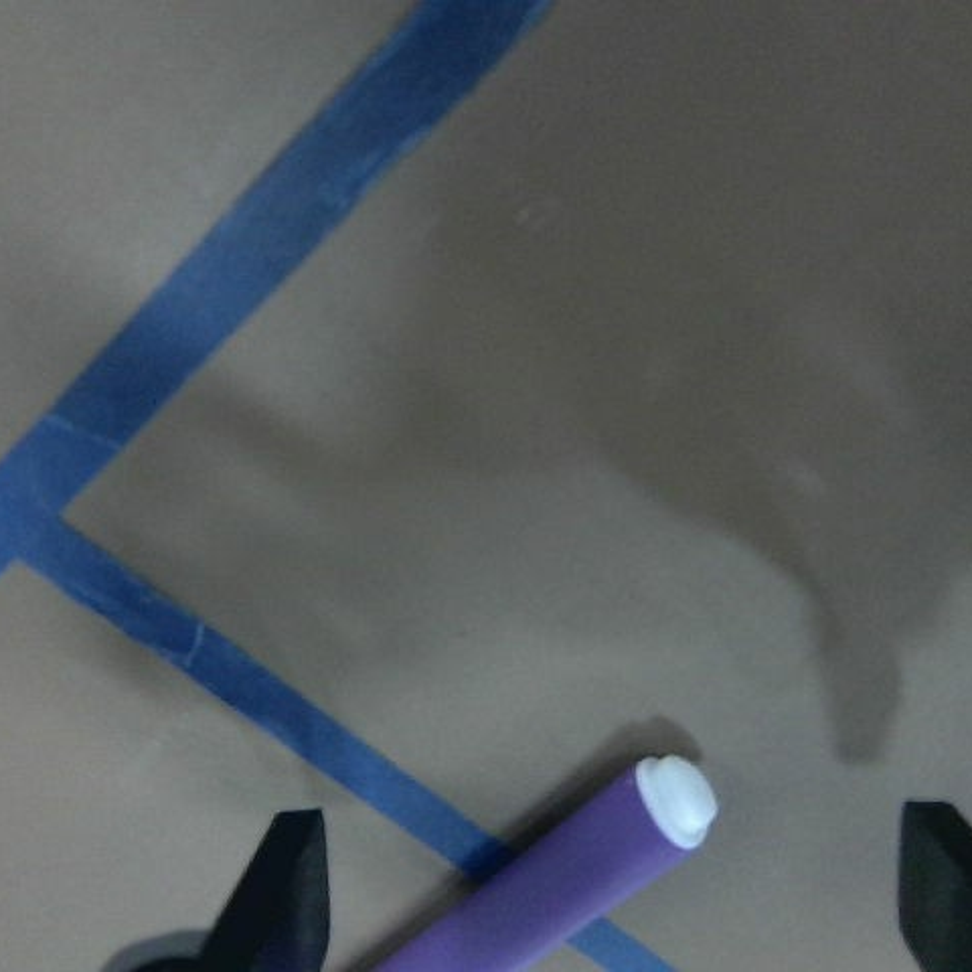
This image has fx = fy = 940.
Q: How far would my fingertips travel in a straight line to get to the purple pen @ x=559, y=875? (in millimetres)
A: About 12 mm.
